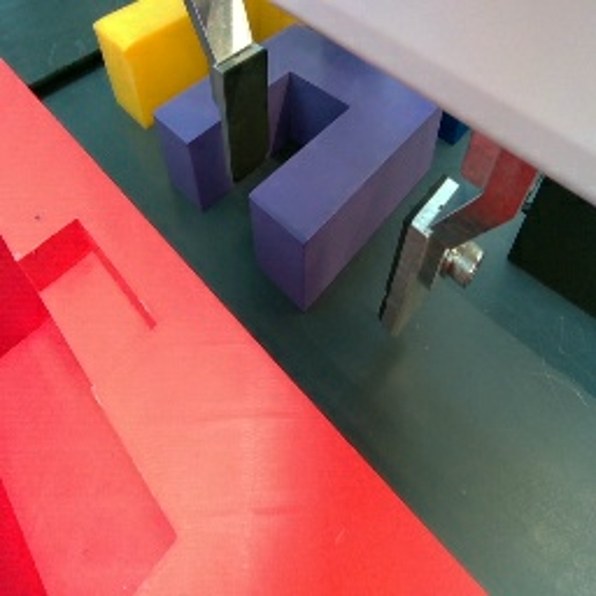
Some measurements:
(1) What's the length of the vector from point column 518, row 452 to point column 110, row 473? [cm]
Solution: 13.2 cm or so.
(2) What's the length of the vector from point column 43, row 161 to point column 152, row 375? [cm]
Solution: 7.7 cm or so.
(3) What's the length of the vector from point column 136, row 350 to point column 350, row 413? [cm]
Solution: 7.7 cm or so.
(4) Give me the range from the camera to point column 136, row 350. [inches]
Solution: It's about 3.2 in away.
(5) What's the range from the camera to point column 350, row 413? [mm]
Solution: 129 mm, roughly.
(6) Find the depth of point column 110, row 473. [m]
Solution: That's 0.112 m.
